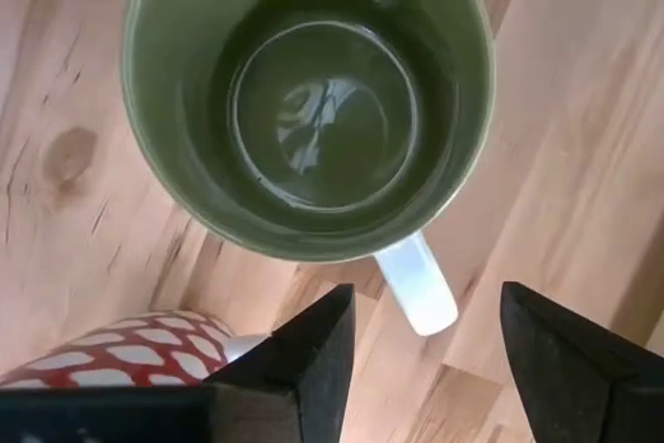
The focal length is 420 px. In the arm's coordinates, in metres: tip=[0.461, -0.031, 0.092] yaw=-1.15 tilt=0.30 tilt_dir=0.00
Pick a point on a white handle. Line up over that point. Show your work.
White handle: at (416, 292)
Going straight down, the gripper lands at: (421, 286)
Gap right in the image: about -0.001 m
Gap up in the image: about -0.002 m
Image right, in the arm's axes = (cos(yaw), sin(yaw)) = (cos(-1.15), sin(-1.15)) = (0.408, -0.913)
Image up, in the arm's axes = (-sin(yaw), cos(yaw)) = (0.913, 0.408)
Move = gap right * image right + gap up * image up = -0.001 * (0.408, -0.913) + (-0.002) * (0.913, 0.408) = (-0.002, 0.000) m
New position = tip + move = (0.461, -0.031) + (-0.002, 0.000) = (0.459, -0.031) m
Length of the move = sqrt((-0.002)^2 + 0.000^2) = 0.002 m
Already lined up (within 0.02 m)? 0.002 < 0.02, so yes
